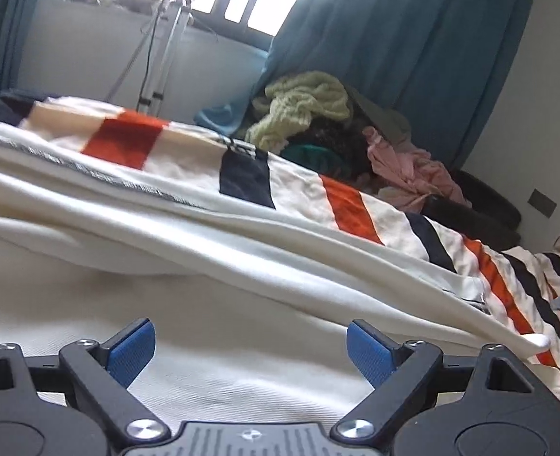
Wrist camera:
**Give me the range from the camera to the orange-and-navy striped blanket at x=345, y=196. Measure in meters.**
Its depth is about 0.68 metres.

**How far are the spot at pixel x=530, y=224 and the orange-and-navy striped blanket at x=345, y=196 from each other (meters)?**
I get 1.47 metres.

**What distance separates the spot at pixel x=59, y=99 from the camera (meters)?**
I'd estimate 0.48 metres.

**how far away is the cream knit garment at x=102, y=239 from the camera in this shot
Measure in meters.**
About 0.25 metres from the camera.

